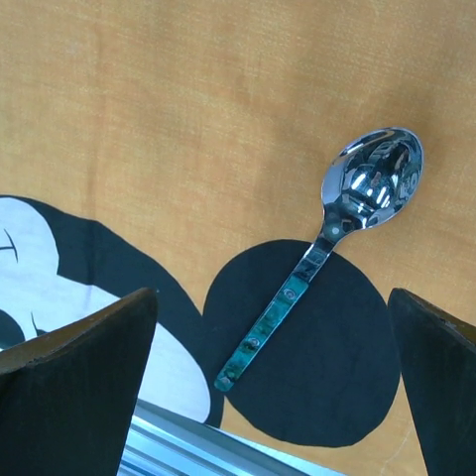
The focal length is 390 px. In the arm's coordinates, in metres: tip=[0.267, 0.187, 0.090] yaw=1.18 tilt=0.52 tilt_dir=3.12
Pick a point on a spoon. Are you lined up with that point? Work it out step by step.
Spoon: at (311, 268)
Spot straight below the gripper: (300, 227)
Gap right in the picture ~ 0.007 m
Gap up in the picture ~ -0.022 m
Picture right, in the arm's axes = (cos(yaw), sin(yaw)) = (cos(1.18), sin(1.18)) = (0.381, 0.925)
Picture up, in the arm's axes = (-sin(yaw), cos(yaw)) = (-0.925, 0.381)
Move = gap right * picture right + gap up * picture up = 0.007 * (0.381, 0.925) + (-0.022) * (-0.925, 0.381) = (0.023, -0.002) m
Goal = tip + move = (0.267, 0.187) + (0.023, -0.002) = (0.290, 0.185) m
Distance to move = sqrt(0.023**2 + (-0.002)**2) = 0.023 m
Lined up (within 0.02 m)? 0.023 >= 0.02, so no
